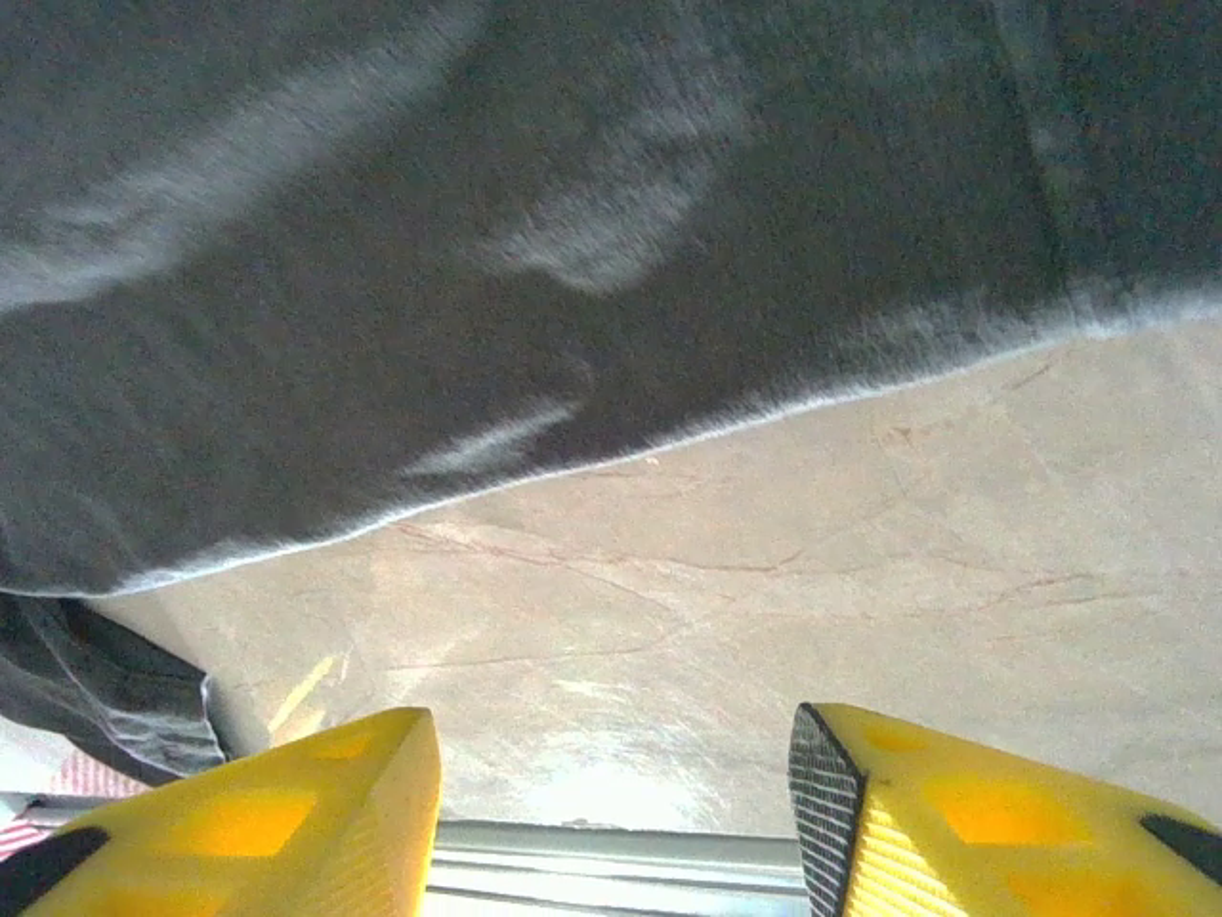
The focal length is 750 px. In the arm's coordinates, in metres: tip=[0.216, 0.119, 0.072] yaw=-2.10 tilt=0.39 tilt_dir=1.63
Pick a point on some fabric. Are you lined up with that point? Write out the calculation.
Fabric: pixel (354, 266)
Where the gripper would land: (722, 444)
Gap right in the picture ≈ -0.072 m
Gap up in the picture ≈ 0.028 m
Picture right, in the arm's axes = (cos(yaw), sin(yaw)) = (cos(-2.10), sin(-2.10)) = (-0.505, -0.863)
Picture up, in the arm's axes = (-sin(yaw), cos(yaw)) = (0.863, -0.505)
Move = gap right × picture right + gap up × picture up = -0.072 × (-0.505, -0.863) + 0.028 × (0.863, -0.505) = (0.061, 0.048) m
Goal = tip + move = (0.216, 0.119) + (0.061, 0.048) = (0.277, 0.167) m
Length of the move = √(0.061² + 0.048²) = 0.078 m
Lined up (within 0.02 m)? 0.078 ≥ 0.02, so no
